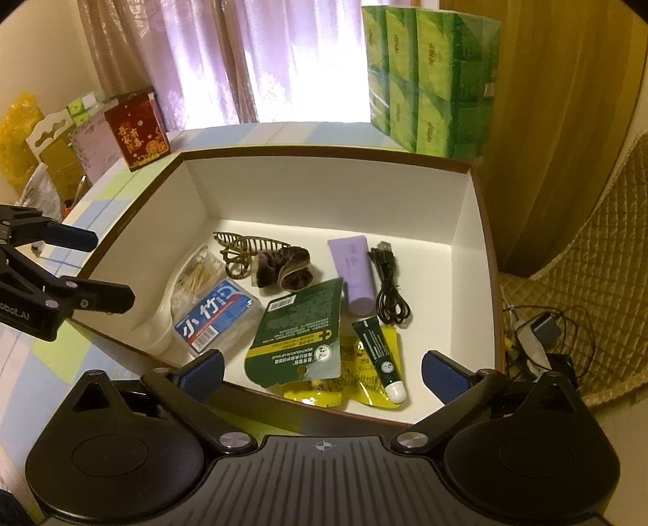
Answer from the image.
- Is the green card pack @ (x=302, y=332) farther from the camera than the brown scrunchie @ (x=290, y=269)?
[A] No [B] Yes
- [A] No
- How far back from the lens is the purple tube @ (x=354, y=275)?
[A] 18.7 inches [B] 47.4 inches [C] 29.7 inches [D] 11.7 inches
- [D] 11.7 inches
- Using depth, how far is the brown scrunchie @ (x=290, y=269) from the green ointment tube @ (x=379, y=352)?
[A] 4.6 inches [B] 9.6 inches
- [A] 4.6 inches
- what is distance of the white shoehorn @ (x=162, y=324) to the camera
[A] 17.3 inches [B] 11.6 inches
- [B] 11.6 inches
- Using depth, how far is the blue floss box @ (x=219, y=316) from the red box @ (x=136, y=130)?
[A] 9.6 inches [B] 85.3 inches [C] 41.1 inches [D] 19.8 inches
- [D] 19.8 inches
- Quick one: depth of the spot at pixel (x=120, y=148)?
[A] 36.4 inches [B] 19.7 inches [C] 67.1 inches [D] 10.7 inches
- [B] 19.7 inches
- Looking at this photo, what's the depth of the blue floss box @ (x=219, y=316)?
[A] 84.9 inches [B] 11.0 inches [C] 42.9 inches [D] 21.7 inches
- [B] 11.0 inches
